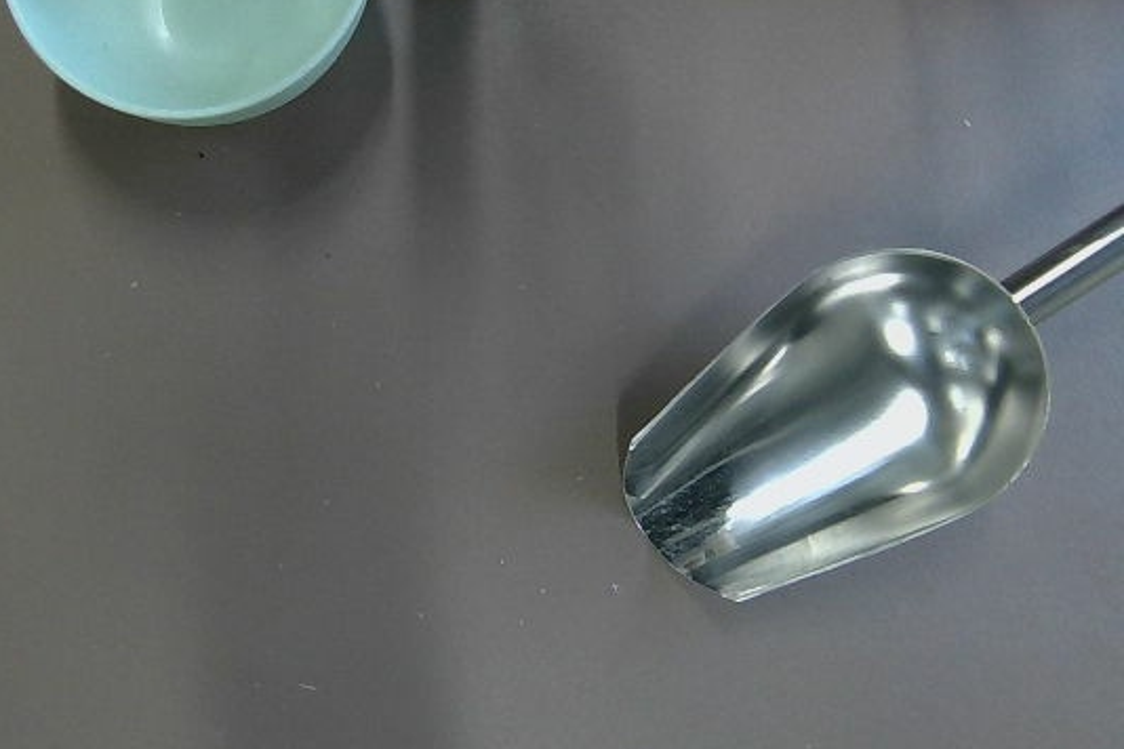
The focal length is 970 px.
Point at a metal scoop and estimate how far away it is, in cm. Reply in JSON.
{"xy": [838, 428], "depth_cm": 35.0}
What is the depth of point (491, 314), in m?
0.382
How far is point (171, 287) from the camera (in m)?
0.389
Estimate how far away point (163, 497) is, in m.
0.383
